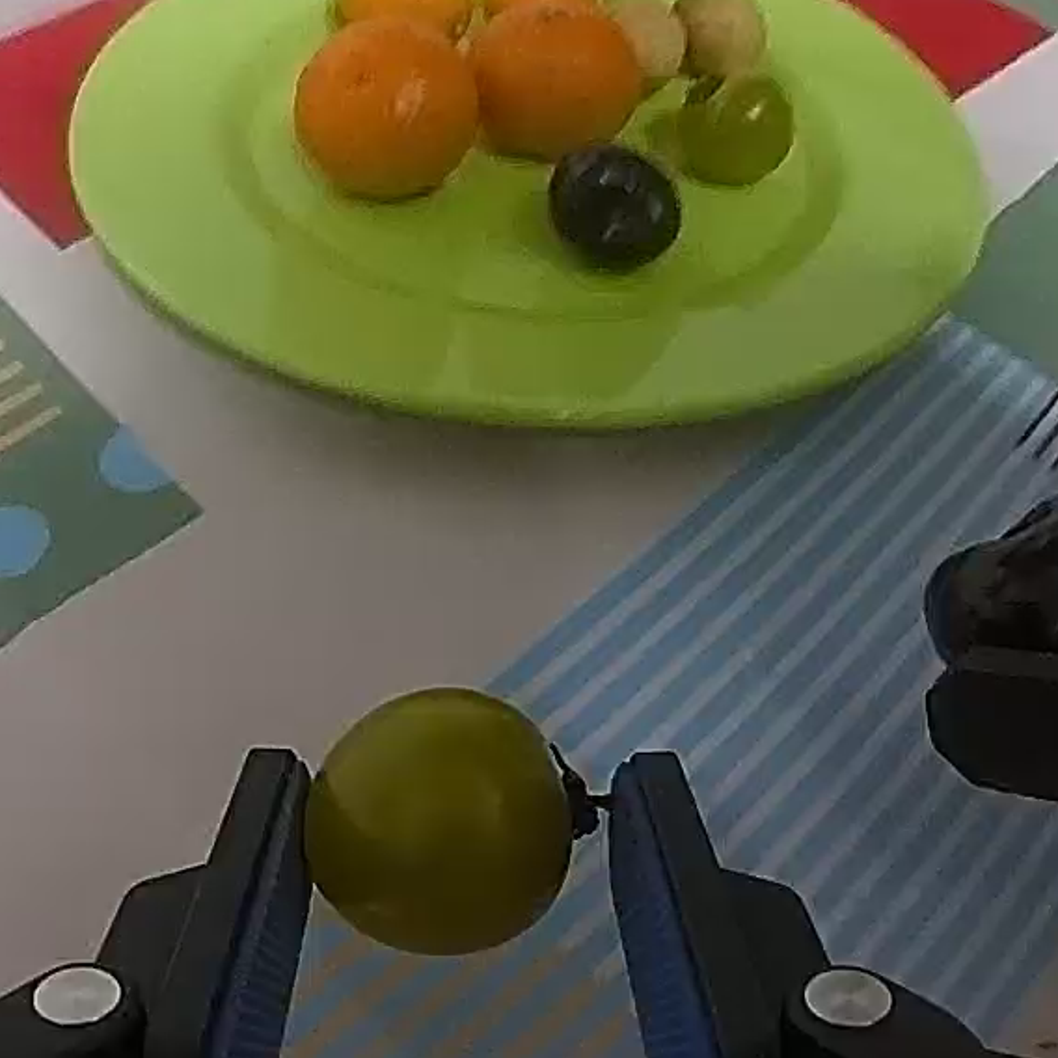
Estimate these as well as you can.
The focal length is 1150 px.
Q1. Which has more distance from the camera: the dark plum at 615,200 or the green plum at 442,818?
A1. The dark plum

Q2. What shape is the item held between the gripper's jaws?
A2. It is round, like a ball.

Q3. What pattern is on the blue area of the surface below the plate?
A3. Diagonal stripes

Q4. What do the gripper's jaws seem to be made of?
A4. The gripper's jaws seem to be made mostly of black plastic.

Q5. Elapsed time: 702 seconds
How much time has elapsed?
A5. The elapsed time is 702 seconds.

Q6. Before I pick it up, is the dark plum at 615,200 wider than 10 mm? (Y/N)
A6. Y

